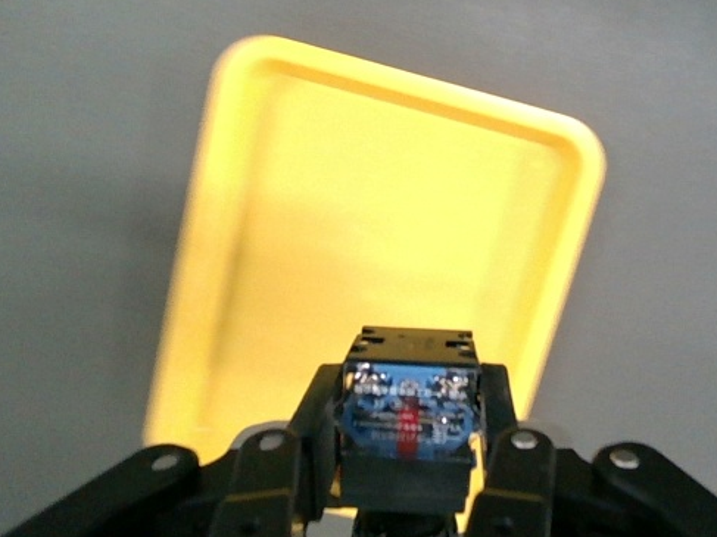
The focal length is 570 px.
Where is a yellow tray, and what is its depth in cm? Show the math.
Location: (365, 193)
Edge pixels: (181, 235), (554, 328)
Size in the image = sqrt((554 - 181)^2 + (328 - 235)^2) = 384 px
True size: about 26.7 cm
Depth = focal length * true size / size in the image = 570 * 26.7 / 384 = 39.6 cm
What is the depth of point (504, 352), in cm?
43.6
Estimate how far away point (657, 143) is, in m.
0.416
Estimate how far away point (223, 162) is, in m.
0.377
